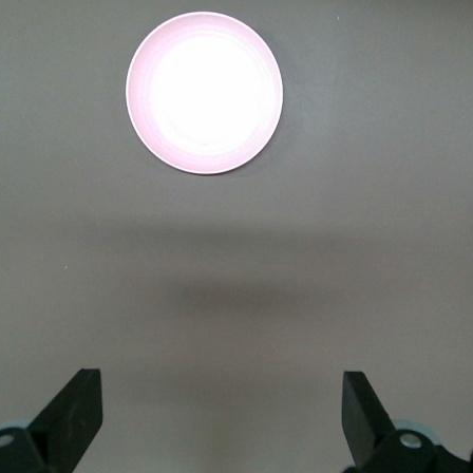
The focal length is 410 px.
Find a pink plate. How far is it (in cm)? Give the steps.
Location: (205, 90)
Edges: (168, 20), (240, 165)
Apparent span = √((240 - 168)² + (165 - 20)²) = 162 px
Physical span ≈ 19.8 cm
Depth = focal length × physical span / apparent span = 410 × 19.8 / 162 = 50.1 cm
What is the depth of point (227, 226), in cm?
56.5
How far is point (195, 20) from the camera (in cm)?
50.1
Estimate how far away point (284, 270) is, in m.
0.576
